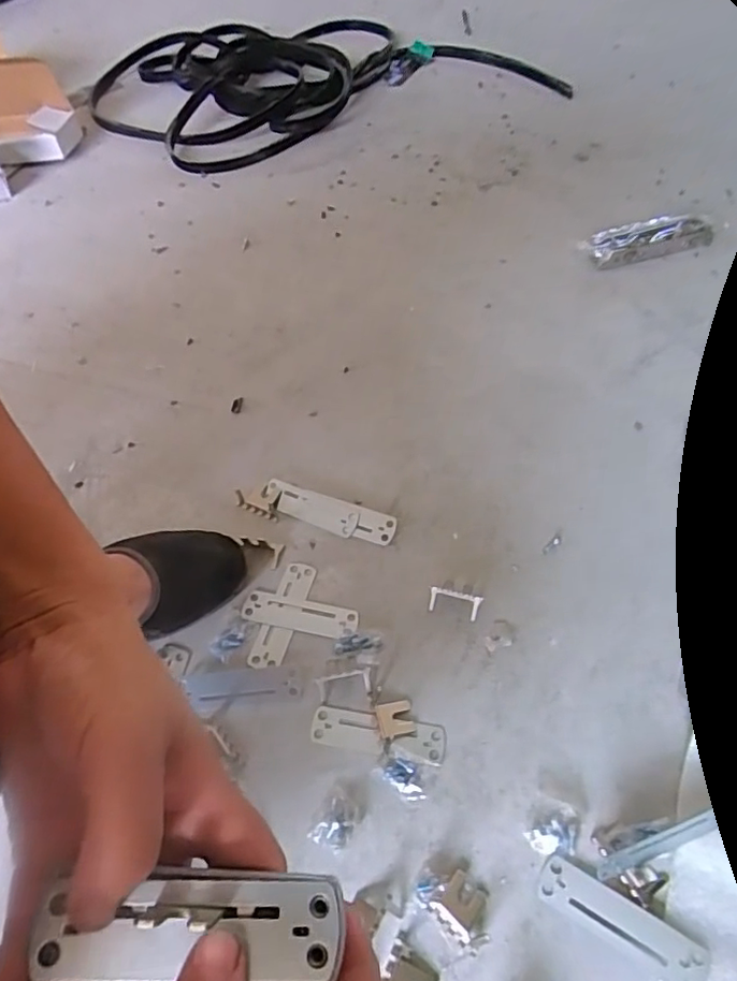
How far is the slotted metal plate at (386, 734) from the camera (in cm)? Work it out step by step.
Edge pixels: (314, 713), (445, 738)
True span ≈ 9.6 cm
Span in the image = √((445 − 314)² + (738 − 713)²) = 133 px
Focal length ≈ 600 px
Depth = focal length × true span / span in the image = 600 × 9.6 / 133 = 43.3 cm
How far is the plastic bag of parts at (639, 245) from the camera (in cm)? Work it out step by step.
Edge pixels: (586, 255), (711, 224)
True span ≈ 16.1 cm
Span in the image = √((711 − 586)² + (255 − 224)²) = 129 px
Depth = focal length × true span / span in the image = 600 × 16.1 / 129 = 74.9 cm
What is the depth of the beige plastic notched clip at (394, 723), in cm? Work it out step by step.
Edge pixels: (384, 703), (392, 740)
True span ≈ 2.8 cm
Span in the image = √((392 − 384)² + (740 − 703)²) = 38 px
Depth = focal length × true span / span in the image = 600 × 2.8 / 38 = 44.2 cm
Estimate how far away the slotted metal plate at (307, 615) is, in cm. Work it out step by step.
Edge pixels: (242, 604), (357, 627)
True span ≈ 9.6 cm
Span in the image = √((357 − 242)² + (627 − 604)²) = 117 px
Depth = focal length × true span / span in the image = 600 × 9.6 / 117 = 49.2 cm
